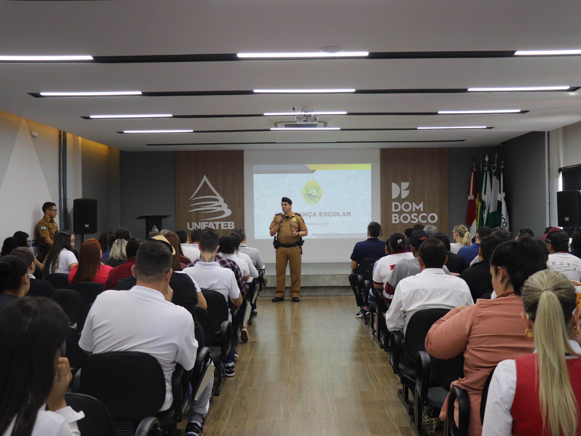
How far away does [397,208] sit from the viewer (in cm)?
1134

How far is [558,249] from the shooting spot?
414cm

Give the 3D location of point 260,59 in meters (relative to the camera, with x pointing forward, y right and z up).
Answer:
(4.54, -0.28, 1.48)

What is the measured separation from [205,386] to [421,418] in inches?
56.7

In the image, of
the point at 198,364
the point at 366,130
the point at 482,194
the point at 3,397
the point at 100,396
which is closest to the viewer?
the point at 3,397

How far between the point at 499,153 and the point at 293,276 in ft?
19.9

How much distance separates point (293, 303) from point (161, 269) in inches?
238

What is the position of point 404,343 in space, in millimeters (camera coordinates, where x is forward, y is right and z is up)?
(2998, 712, -779)

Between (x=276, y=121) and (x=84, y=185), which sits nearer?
(x=276, y=121)

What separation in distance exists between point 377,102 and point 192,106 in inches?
99.6

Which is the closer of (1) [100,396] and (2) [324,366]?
(1) [100,396]

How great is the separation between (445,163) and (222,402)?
29.8 ft

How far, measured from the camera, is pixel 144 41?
13.1ft

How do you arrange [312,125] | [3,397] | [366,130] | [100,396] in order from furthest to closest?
[366,130]
[312,125]
[100,396]
[3,397]

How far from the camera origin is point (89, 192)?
10491 mm

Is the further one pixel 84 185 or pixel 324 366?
pixel 84 185

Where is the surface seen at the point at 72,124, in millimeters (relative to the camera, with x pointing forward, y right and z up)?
(7964, -3518, 1516)

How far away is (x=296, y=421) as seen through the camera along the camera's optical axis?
3.52 m

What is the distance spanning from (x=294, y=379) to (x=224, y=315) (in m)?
0.99

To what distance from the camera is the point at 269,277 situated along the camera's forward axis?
9438mm

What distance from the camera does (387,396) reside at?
3.96 meters

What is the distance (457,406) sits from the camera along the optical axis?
2.09 metres

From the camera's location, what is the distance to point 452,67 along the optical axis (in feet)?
15.7
